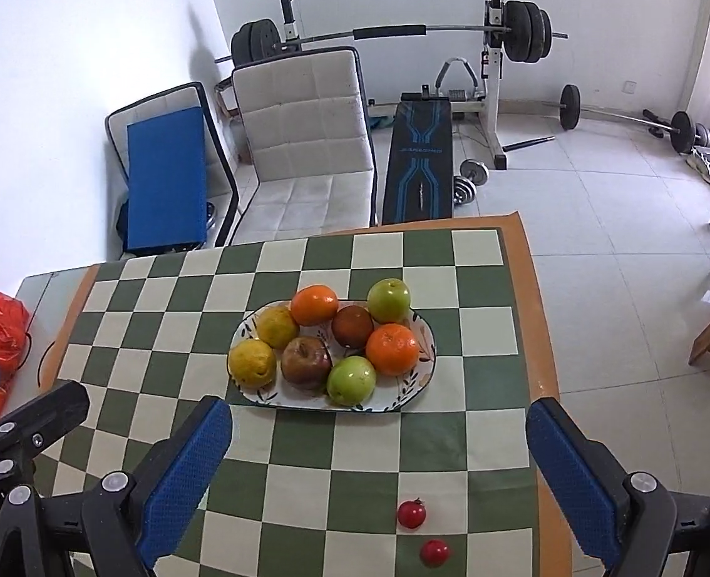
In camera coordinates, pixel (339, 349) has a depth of 498 millimeters.
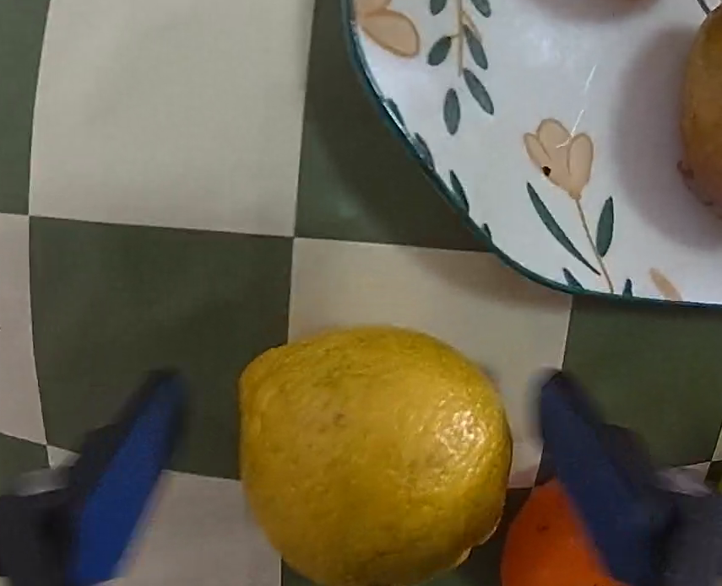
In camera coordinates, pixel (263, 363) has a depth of 109 millimeters.
